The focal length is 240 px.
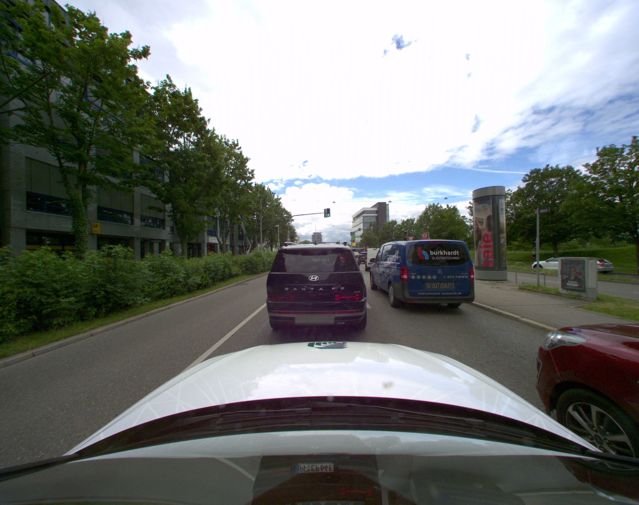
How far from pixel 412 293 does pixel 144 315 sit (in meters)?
6.97

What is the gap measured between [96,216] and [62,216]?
7.40 feet

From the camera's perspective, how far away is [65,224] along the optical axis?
1422 centimetres

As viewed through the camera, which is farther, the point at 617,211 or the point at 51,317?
the point at 617,211

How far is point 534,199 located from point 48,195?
5201 cm

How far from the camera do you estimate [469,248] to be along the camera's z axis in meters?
5.81

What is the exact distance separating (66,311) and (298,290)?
5.10 metres

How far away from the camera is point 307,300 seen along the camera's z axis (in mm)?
3917

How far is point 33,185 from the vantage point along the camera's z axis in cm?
1280

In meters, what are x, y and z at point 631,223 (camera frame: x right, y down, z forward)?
(27.05, -2.41, 20.99)

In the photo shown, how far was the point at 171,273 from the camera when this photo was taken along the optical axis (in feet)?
28.8

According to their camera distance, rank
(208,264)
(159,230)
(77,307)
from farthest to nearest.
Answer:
1. (159,230)
2. (208,264)
3. (77,307)

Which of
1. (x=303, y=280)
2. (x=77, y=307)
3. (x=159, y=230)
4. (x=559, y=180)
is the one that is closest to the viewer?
(x=303, y=280)

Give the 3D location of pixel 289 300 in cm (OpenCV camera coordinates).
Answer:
(-56, 79, 388)

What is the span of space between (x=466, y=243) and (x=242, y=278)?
12.3 metres

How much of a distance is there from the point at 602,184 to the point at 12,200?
4056 centimetres

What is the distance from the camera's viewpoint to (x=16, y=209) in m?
12.0

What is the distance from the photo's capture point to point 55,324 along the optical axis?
4991 millimetres

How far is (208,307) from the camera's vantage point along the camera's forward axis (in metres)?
7.31

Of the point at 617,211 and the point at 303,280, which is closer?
the point at 303,280

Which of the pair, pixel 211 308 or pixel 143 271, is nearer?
pixel 211 308

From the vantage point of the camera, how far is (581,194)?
75.8 feet

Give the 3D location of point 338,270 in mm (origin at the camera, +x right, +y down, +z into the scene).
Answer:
(239, 325, 3968)
